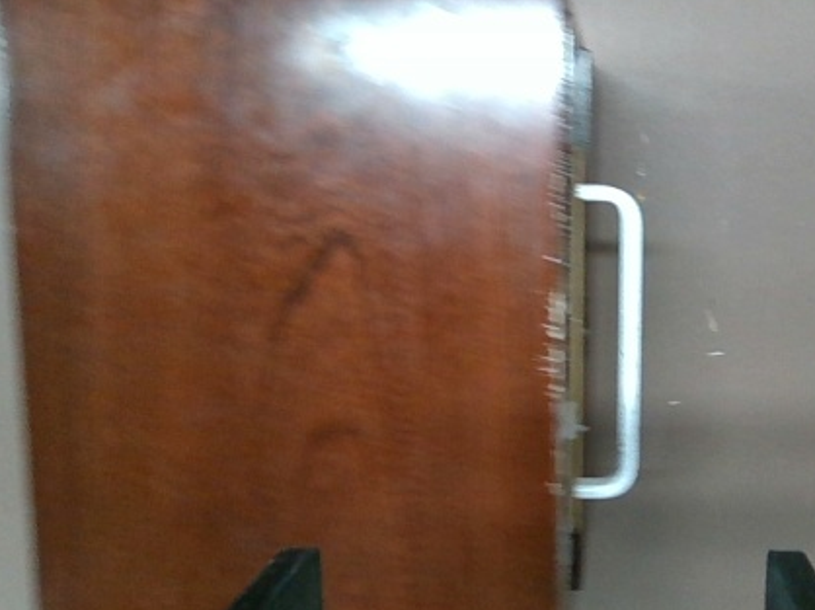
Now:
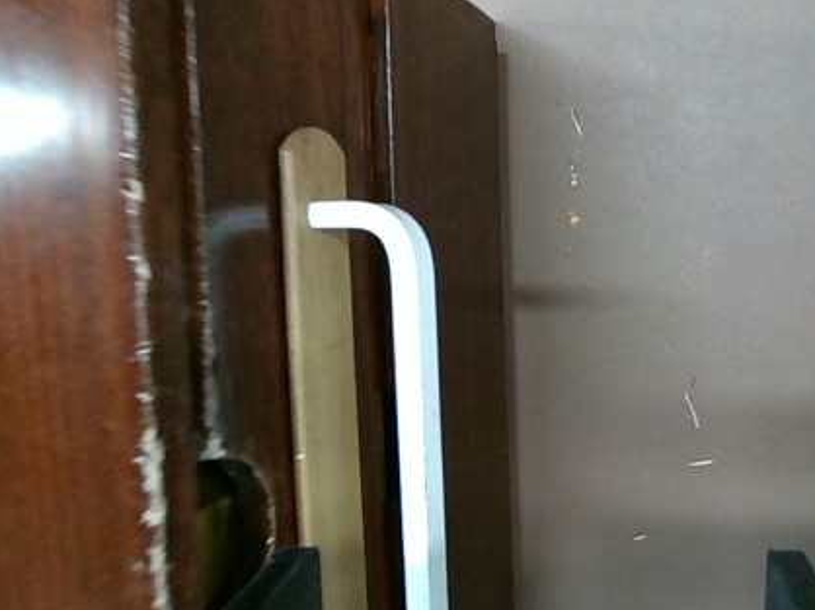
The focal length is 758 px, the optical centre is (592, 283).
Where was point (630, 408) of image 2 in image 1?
[672, 320]
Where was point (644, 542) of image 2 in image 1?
[675, 407]
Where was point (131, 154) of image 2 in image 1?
[556, 162]
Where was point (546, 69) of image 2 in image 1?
[625, 99]
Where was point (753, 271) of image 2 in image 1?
[752, 234]
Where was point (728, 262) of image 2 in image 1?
[737, 228]
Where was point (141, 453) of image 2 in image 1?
[548, 303]
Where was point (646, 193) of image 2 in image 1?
[688, 183]
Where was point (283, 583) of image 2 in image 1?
on the gripper
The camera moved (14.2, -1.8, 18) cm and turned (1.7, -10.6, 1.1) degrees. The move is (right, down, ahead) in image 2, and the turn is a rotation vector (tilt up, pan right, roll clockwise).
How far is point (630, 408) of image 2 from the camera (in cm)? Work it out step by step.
Same point in image 1: (672, 320)
Lens distortion: small
Corrected for the turn = (672, 320) rotated by (-1.7, 10.6, -1.1) degrees = (820, 341)
Disparity in x = 820 - 630 = 190 px
Pixels from centre = 820 - 592 = 228 px
Depth = (focal length * move right - pixels from centre * move ahead) / disparity = (758 * 14.2 - 228 * 18) / 190 = (10763.6 - 4104) / 190 = 6659.6 / 190 = 35.1 cm
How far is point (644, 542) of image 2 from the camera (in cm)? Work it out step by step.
Same point in image 1: (675, 407)
Lens distortion: small
Corrected for the turn = (675, 407) rotated by (-1.7, 10.6, -1.1) degrees = (825, 433)
Disparity in x = 825 - 644 = 181 px
Pixels from centre = 825 - 592 = 233 px
Depth = (focal length * move right - pixels from centre * move ahead) / disparity = (758 * 14.2 - 233 * 18) / 181 = (10763.6 - 4194) / 181 = 6569.6 / 181 = 36.3 cm
